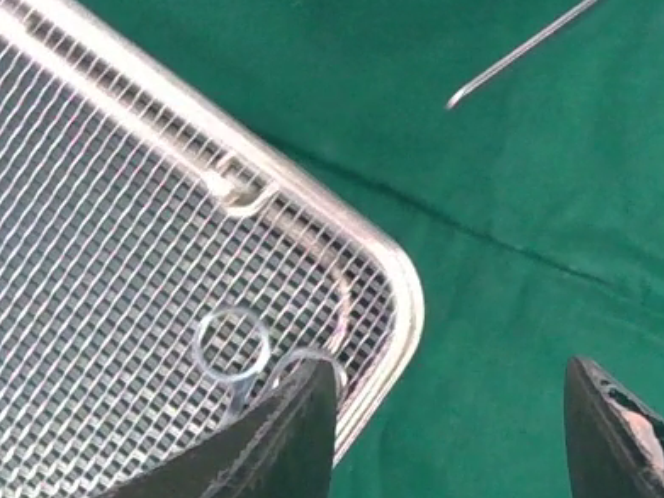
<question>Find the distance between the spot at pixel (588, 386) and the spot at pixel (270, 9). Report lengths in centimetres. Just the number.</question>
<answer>19.9</answer>
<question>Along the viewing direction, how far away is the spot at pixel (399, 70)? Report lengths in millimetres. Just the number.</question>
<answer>264</answer>
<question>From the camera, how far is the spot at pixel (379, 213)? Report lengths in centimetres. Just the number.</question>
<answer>26.4</answer>
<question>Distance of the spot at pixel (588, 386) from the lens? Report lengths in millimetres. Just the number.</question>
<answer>119</answer>
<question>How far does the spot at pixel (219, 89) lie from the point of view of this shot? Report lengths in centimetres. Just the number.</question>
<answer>27.5</answer>
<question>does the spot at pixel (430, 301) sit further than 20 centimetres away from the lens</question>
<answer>yes</answer>
